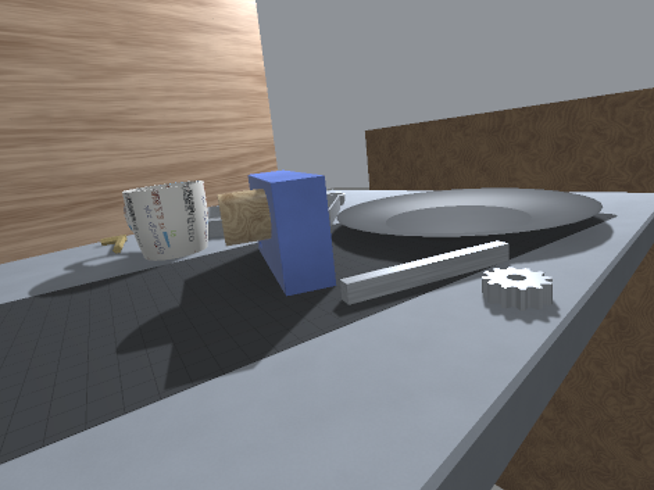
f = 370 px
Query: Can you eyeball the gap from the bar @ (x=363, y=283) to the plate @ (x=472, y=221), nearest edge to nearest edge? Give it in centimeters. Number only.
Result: 0.5
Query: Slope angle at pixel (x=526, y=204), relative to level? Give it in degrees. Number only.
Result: 16
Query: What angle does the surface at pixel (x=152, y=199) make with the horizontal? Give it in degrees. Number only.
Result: 89
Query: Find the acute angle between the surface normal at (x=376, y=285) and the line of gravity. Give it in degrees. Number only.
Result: 89
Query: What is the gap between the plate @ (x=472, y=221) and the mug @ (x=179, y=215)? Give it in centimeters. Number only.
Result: 13.4
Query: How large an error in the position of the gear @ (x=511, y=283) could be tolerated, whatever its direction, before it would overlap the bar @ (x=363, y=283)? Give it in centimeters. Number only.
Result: 2.5
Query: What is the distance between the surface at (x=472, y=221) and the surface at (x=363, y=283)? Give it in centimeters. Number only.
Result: 19.0
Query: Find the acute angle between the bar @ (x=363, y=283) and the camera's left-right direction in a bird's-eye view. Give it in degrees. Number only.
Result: 23
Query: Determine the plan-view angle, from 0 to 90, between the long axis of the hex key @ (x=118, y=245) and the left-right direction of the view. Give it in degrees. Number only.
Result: 65
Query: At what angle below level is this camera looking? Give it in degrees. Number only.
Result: 15
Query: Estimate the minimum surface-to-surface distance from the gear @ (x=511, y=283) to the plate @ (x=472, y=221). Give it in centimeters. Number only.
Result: 5.3
